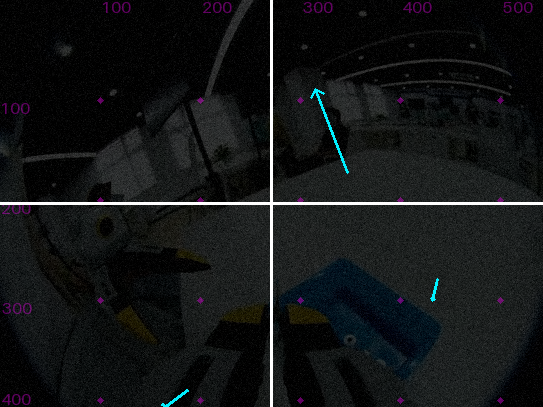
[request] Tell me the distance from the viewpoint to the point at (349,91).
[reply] approximately 3.964 m
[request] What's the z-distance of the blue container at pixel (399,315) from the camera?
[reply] approximately 0.139 m
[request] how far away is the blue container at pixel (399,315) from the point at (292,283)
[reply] approximately 0.178 m
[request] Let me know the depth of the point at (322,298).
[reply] approximately 0.228 m
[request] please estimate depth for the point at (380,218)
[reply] approximately 0.360 m
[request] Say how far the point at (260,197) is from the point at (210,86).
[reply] approximately 3.564 m
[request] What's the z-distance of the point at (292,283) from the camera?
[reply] approximately 0.281 m
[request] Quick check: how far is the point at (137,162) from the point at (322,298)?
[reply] approximately 4.379 m
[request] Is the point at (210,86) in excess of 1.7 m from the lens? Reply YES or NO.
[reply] YES
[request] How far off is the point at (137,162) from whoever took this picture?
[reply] approximately 2.987 m
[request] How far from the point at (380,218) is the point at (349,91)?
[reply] approximately 5.510 m
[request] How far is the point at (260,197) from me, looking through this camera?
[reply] approximately 0.698 m
